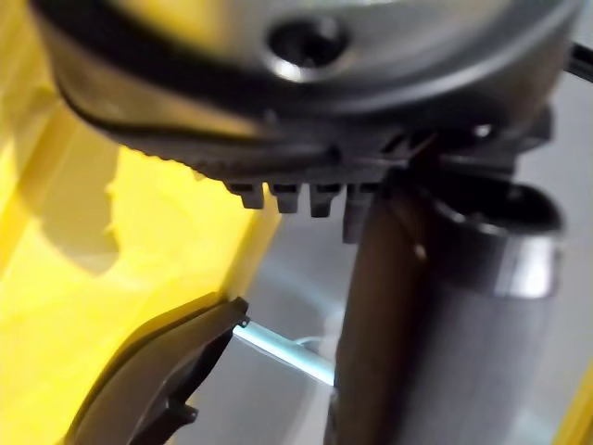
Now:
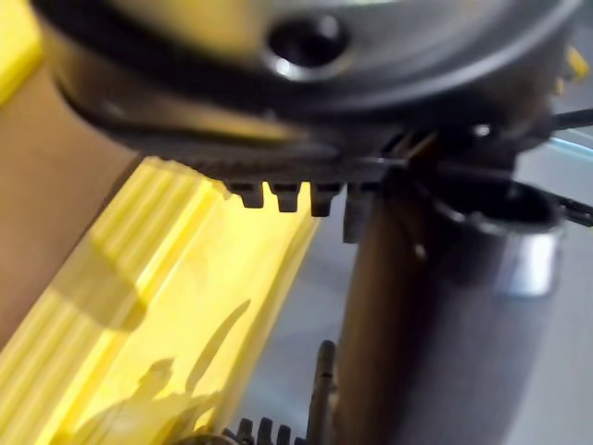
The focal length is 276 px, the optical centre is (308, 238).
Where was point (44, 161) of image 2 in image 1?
out of view
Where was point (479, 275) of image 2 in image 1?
on the gripper
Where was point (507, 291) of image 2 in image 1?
moved
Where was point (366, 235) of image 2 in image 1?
on the gripper
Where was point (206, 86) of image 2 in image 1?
on the gripper
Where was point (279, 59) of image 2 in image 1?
moved
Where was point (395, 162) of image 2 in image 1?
on the gripper
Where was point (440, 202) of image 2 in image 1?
on the gripper
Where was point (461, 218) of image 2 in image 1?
on the gripper
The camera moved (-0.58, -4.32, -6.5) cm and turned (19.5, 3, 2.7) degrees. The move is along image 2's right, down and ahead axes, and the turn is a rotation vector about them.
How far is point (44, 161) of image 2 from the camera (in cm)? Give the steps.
Same point in image 1: out of view, so can't triangulate
Estimated depth ≈ 39.0 cm
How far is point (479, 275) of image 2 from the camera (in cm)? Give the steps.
Same point in image 1: it moves with the camera, so can't triangulate
Estimated depth ≈ 4.3 cm
